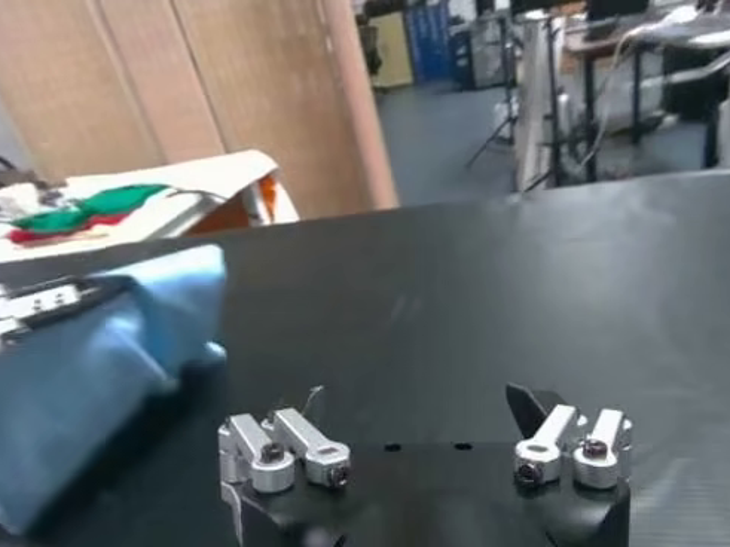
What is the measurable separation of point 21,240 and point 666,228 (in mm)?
1048

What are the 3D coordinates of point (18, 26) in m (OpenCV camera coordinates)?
(-1.321, -0.945, 1.954)

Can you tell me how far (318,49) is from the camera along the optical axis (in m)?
1.86

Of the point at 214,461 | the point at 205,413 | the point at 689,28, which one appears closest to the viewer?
the point at 214,461

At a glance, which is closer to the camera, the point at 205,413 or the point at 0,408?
the point at 0,408

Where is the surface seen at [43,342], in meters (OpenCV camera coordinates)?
(-0.170, 0.037, 0.268)

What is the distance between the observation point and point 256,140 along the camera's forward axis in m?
1.93

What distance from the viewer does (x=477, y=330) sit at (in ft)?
1.26

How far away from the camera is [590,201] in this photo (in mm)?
531

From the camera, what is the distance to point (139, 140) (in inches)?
87.42

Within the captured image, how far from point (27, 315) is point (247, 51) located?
178.2cm

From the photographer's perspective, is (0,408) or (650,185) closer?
(0,408)

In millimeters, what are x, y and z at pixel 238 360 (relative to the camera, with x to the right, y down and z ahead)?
(-111, 77, 436)

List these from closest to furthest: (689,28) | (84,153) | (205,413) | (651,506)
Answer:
(651,506) < (205,413) < (689,28) < (84,153)

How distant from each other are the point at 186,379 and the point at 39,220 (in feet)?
2.32

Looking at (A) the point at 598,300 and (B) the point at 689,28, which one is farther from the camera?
(B) the point at 689,28

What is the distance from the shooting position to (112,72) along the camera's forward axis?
6.848ft

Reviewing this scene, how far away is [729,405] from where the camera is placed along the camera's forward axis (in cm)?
26.3

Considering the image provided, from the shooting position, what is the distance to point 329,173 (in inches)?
81.06

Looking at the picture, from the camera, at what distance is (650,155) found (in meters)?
2.76

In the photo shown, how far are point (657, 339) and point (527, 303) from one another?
10.3 cm

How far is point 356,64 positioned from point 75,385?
53.36 inches

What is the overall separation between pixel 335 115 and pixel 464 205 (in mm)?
1487
